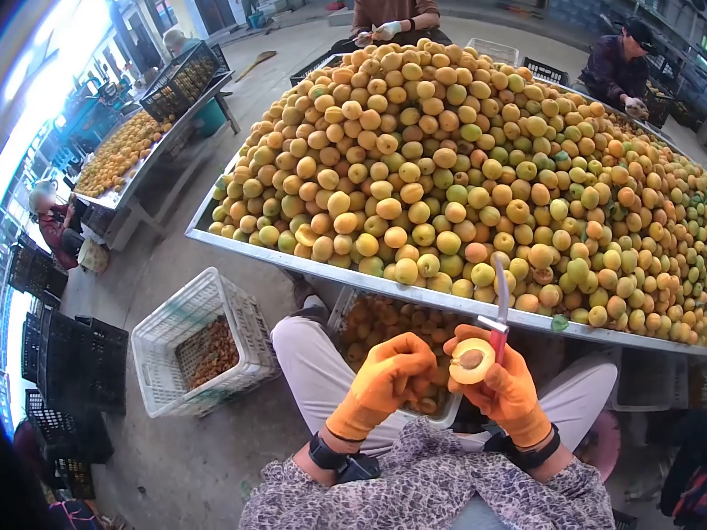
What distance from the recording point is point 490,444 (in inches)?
11.36

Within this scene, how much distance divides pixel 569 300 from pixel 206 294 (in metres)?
1.057

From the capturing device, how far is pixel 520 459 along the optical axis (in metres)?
0.225

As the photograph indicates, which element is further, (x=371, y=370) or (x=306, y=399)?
(x=306, y=399)

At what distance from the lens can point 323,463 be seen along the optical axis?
275mm

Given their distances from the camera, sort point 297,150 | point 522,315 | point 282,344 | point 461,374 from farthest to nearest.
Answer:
point 297,150 → point 282,344 → point 522,315 → point 461,374

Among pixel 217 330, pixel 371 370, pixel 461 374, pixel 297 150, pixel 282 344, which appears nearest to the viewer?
pixel 461 374

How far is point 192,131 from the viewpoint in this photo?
4.700 ft

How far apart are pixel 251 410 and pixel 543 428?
2.973ft

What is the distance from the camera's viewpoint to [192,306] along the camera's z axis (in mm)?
844

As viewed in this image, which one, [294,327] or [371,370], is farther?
[294,327]

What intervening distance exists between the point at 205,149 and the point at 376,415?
1.680 meters

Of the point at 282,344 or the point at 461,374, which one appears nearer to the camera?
the point at 461,374

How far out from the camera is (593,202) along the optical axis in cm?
36.9

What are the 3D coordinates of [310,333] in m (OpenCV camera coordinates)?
(-0.085, 0.131, 0.506)

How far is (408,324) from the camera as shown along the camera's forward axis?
2.304 feet

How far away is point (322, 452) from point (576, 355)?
2.108ft

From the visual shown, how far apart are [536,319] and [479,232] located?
0.202 meters

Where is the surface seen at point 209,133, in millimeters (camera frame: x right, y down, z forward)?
(-924, -808, 1376)

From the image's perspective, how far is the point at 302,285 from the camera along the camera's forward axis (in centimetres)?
95.5

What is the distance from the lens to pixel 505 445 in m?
0.269

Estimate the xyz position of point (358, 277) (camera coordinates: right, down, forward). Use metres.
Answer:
(0.010, 0.024, 0.500)

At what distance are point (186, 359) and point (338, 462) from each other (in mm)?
972
